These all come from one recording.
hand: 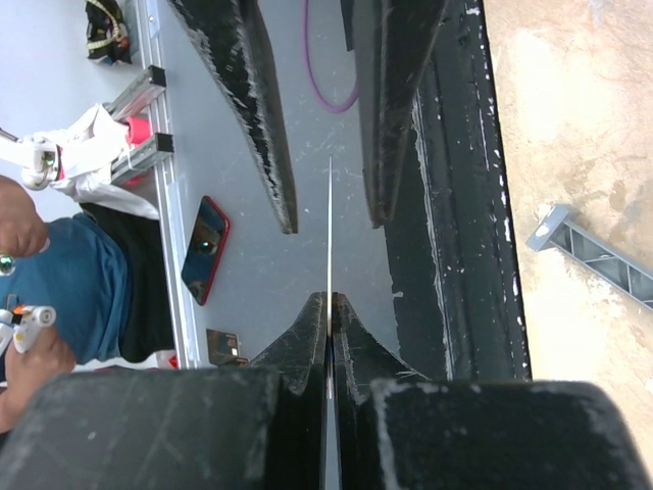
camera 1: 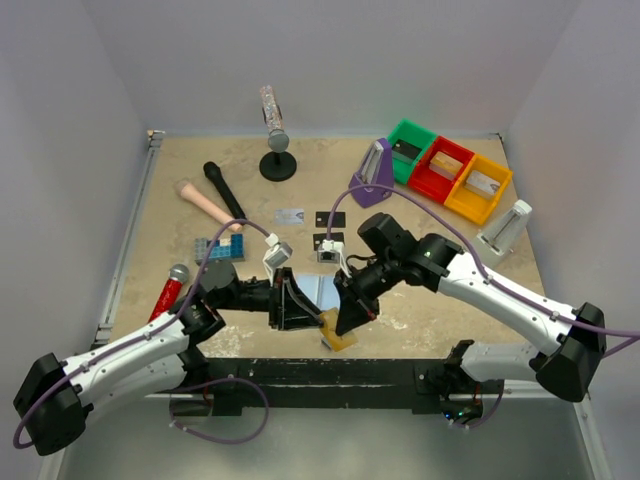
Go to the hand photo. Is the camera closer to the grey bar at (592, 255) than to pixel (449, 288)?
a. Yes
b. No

a

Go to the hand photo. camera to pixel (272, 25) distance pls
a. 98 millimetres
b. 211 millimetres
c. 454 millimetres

c

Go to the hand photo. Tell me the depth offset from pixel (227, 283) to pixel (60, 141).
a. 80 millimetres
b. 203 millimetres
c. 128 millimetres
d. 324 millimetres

b

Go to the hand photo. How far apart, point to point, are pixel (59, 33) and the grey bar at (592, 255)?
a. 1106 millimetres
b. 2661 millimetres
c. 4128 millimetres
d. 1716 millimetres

b

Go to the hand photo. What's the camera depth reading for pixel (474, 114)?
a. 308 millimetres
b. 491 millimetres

a

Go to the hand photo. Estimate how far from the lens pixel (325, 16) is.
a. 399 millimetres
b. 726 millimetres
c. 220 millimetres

a

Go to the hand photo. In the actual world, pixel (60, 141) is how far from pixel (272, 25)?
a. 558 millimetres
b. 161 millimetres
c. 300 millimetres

a

